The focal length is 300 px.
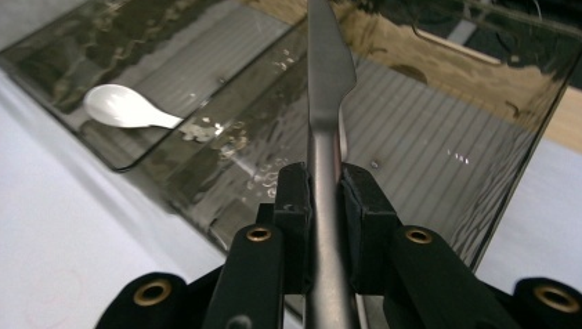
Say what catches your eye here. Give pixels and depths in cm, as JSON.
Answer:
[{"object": "metal table knife", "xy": [328, 67], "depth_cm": 14.8}, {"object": "white spoon", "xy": [122, 107], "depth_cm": 28.0}]

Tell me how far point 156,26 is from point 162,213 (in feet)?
0.80

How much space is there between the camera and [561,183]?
0.741 ft

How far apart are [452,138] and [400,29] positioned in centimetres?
11.5

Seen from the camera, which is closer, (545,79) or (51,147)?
(545,79)

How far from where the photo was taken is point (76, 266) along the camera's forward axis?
0.745 feet

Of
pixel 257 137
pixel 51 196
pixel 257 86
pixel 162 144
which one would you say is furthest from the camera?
pixel 51 196

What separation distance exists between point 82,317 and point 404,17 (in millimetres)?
356

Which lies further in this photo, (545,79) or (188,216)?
(545,79)

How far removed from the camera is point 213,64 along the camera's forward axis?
32.2cm

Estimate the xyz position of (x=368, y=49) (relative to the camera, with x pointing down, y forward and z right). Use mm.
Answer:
(-119, 308, 80)

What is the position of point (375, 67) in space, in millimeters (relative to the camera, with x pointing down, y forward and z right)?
(-98, 302, 85)

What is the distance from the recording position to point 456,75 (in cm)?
27.3

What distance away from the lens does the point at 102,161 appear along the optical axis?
266 mm

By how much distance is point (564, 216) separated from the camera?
0.703 feet

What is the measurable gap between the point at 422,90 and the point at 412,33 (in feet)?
0.17

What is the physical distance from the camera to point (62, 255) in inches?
9.14

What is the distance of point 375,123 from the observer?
0.27 metres
